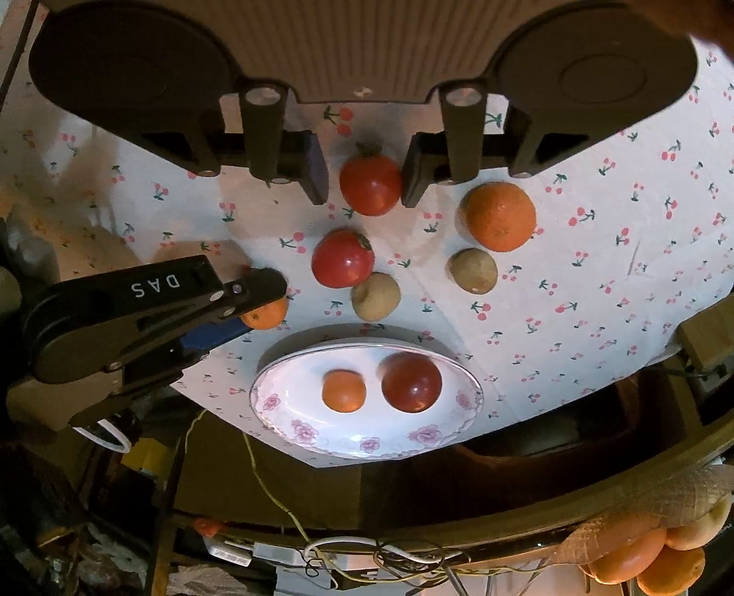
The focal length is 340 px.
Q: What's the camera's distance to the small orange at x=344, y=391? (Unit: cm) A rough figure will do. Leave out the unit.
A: 24
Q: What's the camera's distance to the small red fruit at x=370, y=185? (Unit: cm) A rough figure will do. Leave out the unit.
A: 14
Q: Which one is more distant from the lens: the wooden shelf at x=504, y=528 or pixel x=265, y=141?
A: wooden shelf at x=504, y=528
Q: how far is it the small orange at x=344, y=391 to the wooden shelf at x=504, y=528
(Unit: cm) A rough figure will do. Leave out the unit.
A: 22
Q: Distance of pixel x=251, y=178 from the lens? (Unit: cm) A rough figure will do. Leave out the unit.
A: 16
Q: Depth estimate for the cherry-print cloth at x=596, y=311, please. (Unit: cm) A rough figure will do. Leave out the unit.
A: 22
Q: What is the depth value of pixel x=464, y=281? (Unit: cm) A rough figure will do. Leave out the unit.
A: 19
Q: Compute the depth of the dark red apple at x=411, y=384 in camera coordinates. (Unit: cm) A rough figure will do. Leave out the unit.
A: 22
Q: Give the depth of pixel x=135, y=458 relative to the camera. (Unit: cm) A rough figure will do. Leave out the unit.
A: 81
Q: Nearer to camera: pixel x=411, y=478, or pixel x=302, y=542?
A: pixel x=302, y=542
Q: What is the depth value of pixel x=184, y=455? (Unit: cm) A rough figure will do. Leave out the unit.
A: 62
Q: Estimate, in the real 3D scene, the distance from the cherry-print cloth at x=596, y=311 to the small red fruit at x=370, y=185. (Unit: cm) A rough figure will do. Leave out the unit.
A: 20
